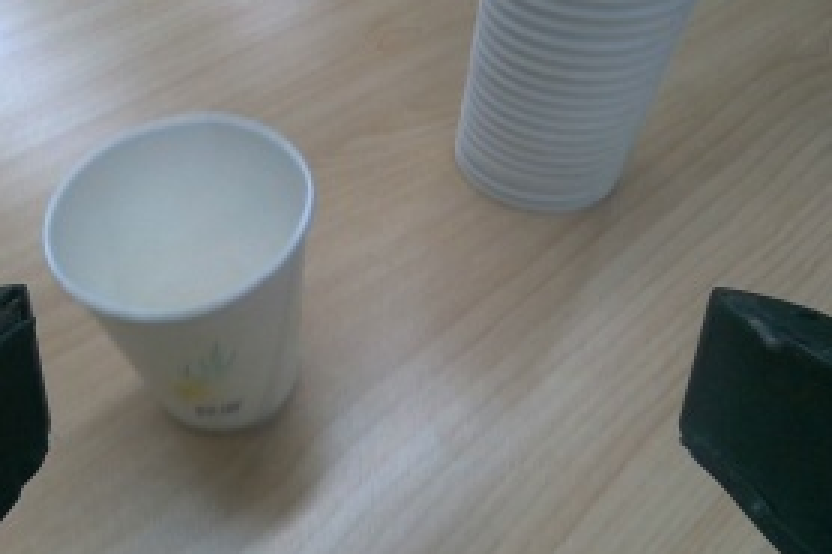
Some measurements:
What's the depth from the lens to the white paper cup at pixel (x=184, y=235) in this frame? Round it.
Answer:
0.20 m
